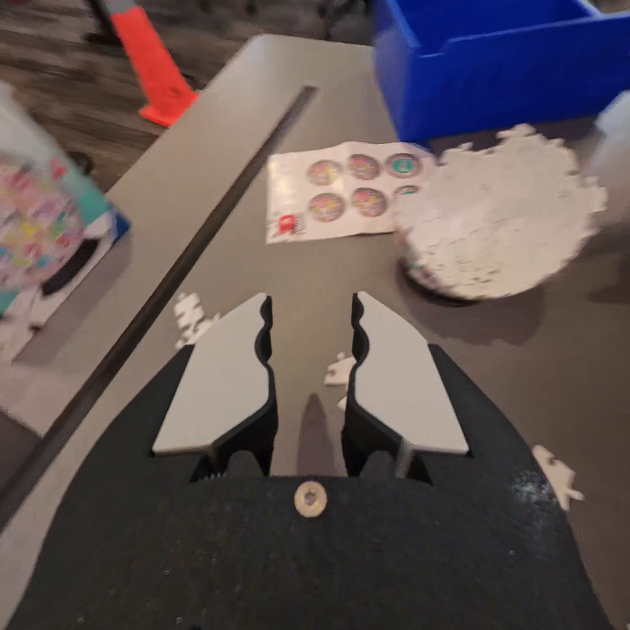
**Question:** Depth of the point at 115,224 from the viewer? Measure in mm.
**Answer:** 309

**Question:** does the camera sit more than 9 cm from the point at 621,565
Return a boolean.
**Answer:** true

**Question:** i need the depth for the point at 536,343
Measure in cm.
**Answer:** 23.4

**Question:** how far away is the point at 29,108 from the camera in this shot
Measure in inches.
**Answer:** 66.1

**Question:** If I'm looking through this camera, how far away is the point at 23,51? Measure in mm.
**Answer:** 2003

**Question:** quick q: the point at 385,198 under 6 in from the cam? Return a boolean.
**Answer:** false

